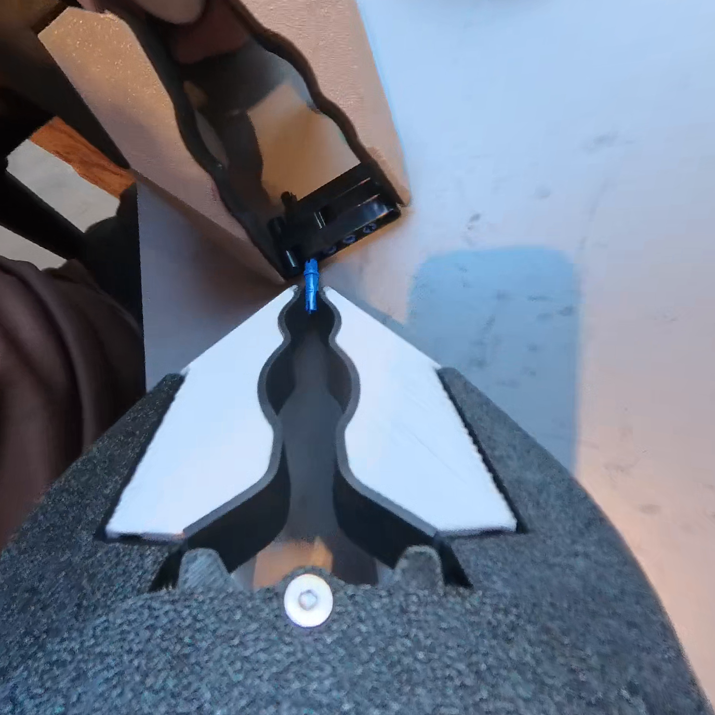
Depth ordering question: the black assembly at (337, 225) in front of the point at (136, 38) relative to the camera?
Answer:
No
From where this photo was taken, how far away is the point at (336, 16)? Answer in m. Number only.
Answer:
0.111
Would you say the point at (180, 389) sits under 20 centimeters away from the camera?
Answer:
Yes
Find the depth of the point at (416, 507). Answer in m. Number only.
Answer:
0.070
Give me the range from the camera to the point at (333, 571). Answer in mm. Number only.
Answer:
137
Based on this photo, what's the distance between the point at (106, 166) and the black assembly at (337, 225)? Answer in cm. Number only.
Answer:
89.2
